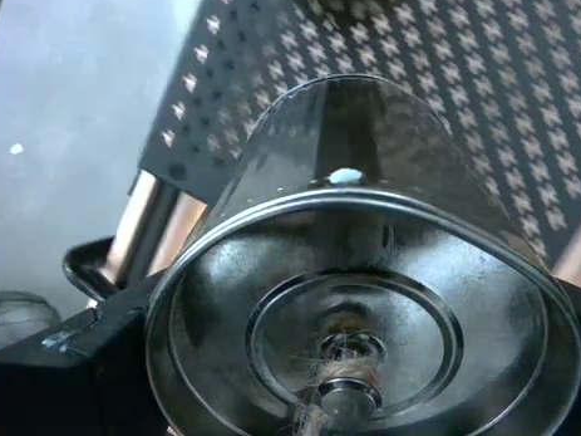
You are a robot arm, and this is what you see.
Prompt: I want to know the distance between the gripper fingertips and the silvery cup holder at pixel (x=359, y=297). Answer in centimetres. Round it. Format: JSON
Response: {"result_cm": 3}

